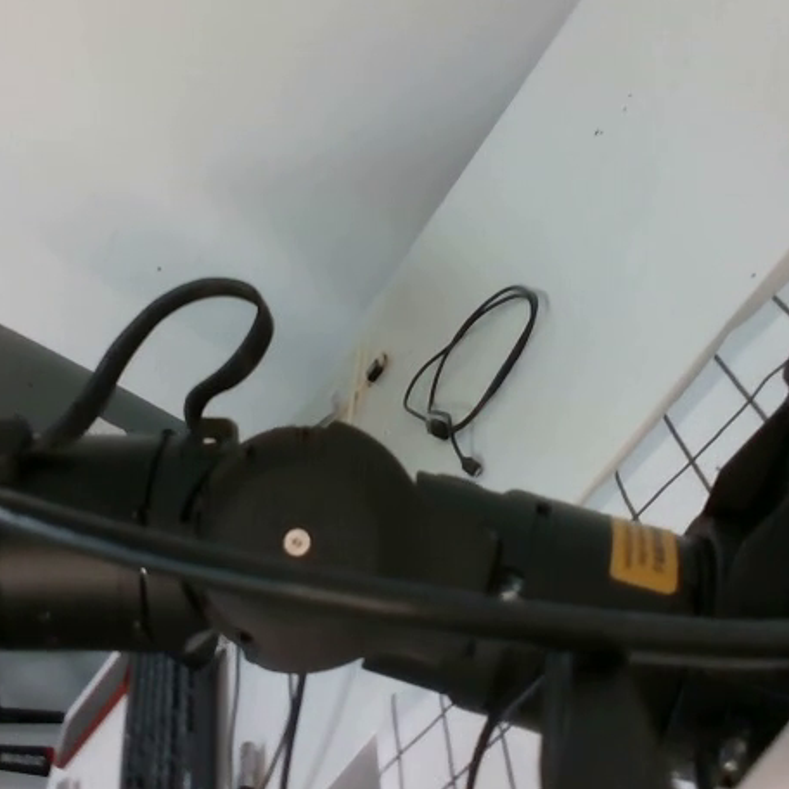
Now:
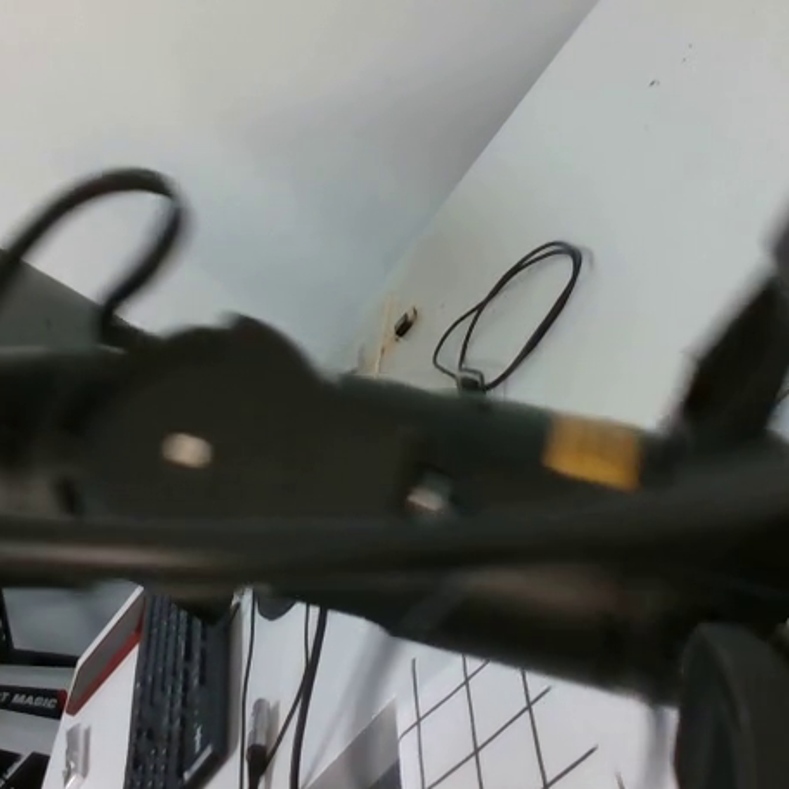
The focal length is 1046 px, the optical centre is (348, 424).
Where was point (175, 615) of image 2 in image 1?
[162, 664]
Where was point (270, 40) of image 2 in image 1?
[236, 102]
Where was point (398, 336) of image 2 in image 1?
[370, 381]
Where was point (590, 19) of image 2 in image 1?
[540, 74]
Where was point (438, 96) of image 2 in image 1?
[399, 149]
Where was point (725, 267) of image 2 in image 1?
[669, 309]
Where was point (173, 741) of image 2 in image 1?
[163, 788]
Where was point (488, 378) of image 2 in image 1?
[456, 419]
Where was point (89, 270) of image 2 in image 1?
[66, 328]
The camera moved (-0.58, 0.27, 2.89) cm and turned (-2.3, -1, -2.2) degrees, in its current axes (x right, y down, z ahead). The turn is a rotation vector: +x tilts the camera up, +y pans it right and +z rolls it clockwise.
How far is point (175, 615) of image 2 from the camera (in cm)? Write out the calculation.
Same point in image 1: (162, 664)
Lens distortion: small
Corrected for the turn = (162, 664) rotated by (2.3, 1, 2.2) degrees = (174, 613)
Disparity in y = 613 - 615 = -2 px, too small to triangulate
Depth: about 100.2 cm
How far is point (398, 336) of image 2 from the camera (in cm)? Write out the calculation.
Same point in image 1: (370, 381)
Lens distortion: small
Corrected for the turn = (370, 381) rotated by (2.3, 1, 2.2) degrees = (391, 340)
Disparity in x = 391 - 398 = -7 px, too small to triangulate
Depth: about 97.8 cm
